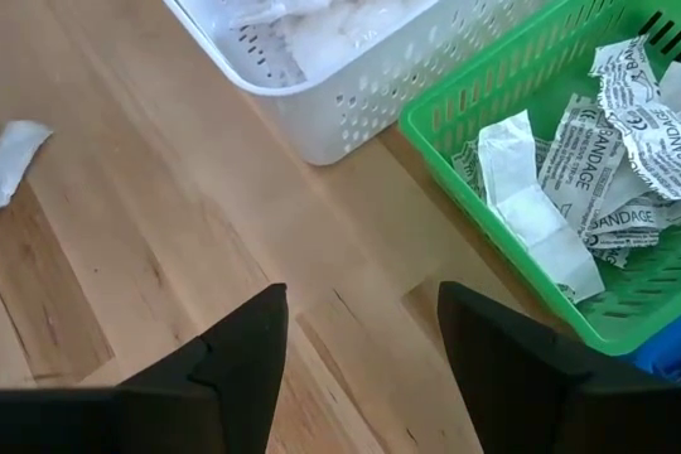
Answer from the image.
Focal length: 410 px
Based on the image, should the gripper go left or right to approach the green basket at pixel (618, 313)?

right

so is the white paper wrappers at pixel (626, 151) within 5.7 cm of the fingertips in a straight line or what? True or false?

false

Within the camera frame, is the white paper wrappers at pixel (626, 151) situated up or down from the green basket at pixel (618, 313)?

up

